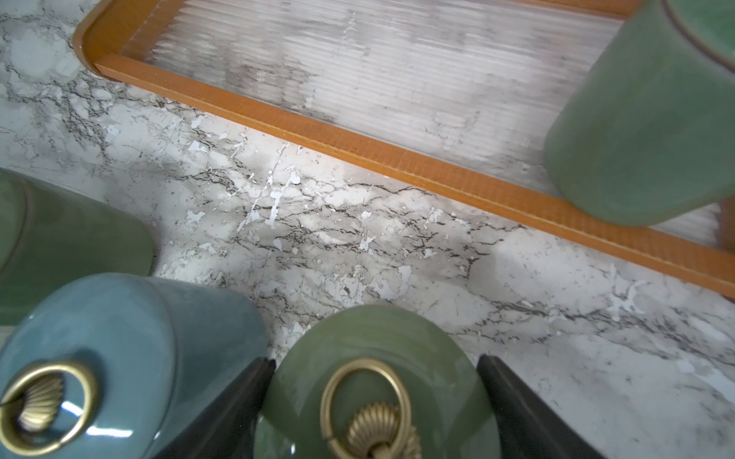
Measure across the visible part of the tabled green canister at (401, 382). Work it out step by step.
Actual span ≈ 6.8 cm
Edges: (271, 382), (482, 382)
Span in the image = 482 − 271 = 211 px
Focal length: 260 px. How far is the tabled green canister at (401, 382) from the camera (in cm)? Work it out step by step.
Depth = focal length × actual span ÷ span in the image = 260 × 6.8 ÷ 211 = 8.4 cm
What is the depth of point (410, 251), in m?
0.170
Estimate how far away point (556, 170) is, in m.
0.147
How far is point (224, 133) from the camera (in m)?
0.214
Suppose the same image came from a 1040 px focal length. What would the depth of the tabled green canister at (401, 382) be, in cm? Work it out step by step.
Depth = focal length × actual span ÷ span in the image = 1040 × 6.8 ÷ 211 = 33.5 cm
